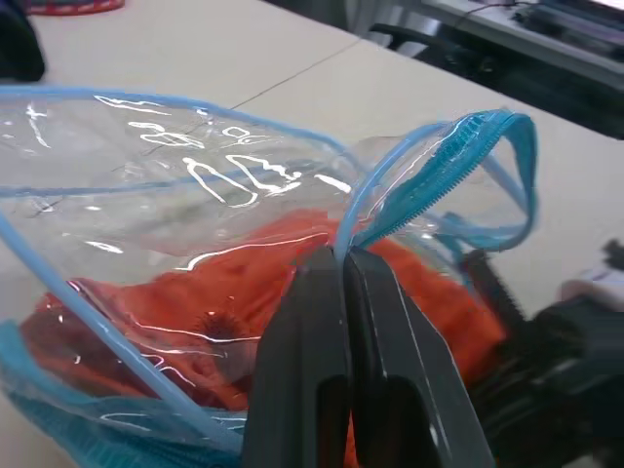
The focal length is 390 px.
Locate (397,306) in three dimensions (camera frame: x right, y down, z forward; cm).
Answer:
(1.5, 1.3, 7.0)

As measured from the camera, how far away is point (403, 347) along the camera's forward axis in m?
0.06

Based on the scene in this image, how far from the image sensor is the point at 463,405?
0.191 ft

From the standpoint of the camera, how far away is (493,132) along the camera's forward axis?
0.11 metres

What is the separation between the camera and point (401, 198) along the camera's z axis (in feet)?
0.35

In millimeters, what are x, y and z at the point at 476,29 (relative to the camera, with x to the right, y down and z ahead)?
(425, -533, 984)

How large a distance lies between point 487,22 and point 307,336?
1.16 metres

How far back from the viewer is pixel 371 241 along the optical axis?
104 millimetres

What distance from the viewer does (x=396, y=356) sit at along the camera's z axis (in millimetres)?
61

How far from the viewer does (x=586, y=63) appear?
3.052 ft

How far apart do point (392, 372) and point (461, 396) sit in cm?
1.2

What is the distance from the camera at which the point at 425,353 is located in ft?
0.20

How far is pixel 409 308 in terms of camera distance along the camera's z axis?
70 mm

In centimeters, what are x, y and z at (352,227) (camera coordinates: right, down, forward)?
(1.1, -0.2, 10.1)

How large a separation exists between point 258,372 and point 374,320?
21mm
